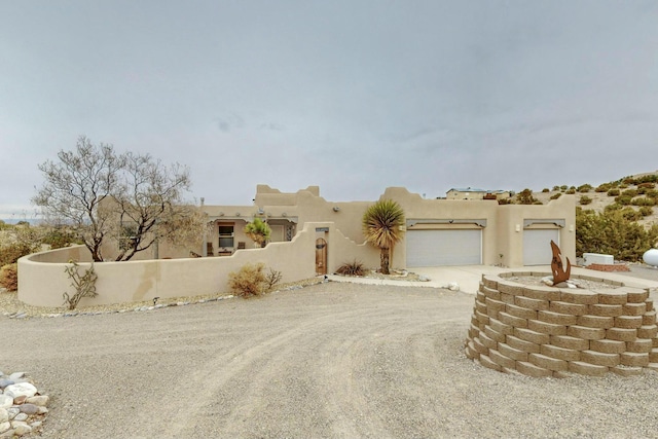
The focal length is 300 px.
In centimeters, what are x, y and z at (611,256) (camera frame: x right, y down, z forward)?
(1615, 212, 1706)

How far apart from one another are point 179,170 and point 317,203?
24.2 feet

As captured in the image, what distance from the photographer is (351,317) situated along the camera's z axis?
857cm

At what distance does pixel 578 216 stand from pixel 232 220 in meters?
24.4

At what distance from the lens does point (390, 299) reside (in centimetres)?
1064

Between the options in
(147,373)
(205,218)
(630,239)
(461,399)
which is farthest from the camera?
(630,239)

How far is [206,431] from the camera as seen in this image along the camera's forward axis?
3645 mm

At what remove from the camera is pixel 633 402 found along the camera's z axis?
12.8ft

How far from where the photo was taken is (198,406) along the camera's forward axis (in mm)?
4172

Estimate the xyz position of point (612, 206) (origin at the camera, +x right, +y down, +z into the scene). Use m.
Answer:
(31.03, -1.46, 32.66)

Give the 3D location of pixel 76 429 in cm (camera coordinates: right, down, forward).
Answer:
(-314, 261, 371)

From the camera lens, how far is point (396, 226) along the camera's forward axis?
14.8 metres

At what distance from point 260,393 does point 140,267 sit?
25.3 feet

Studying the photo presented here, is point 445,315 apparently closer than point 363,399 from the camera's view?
No

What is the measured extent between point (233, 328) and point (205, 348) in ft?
4.18

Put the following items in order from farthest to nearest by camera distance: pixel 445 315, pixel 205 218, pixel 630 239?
pixel 630 239 > pixel 205 218 > pixel 445 315

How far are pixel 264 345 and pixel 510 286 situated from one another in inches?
196

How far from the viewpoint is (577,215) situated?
897 inches

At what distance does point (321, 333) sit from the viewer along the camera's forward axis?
23.7 feet

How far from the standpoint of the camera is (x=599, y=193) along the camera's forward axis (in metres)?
41.6

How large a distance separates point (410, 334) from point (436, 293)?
5.30 meters

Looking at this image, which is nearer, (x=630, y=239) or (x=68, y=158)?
(x=68, y=158)
